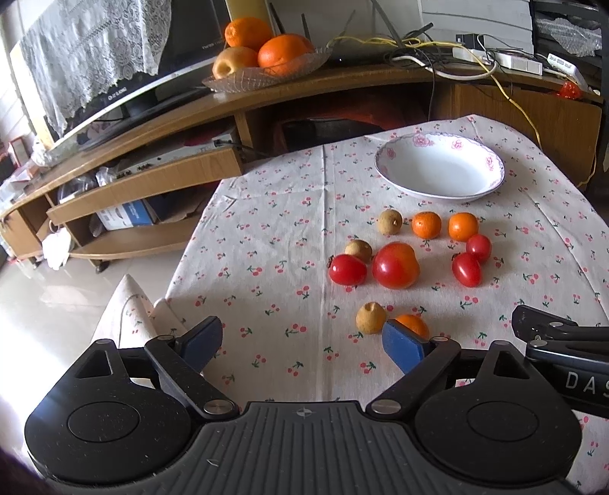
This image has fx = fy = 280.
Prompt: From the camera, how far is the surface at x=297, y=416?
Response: 5.7 cm.

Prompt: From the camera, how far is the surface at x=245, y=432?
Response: 5.1 cm.

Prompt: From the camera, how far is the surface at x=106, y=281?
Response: 83.1 cm.

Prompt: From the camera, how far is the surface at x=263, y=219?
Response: 37.5 cm.

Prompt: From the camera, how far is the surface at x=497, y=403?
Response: 5.2 cm.

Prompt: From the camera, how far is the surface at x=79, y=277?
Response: 91.7 cm.

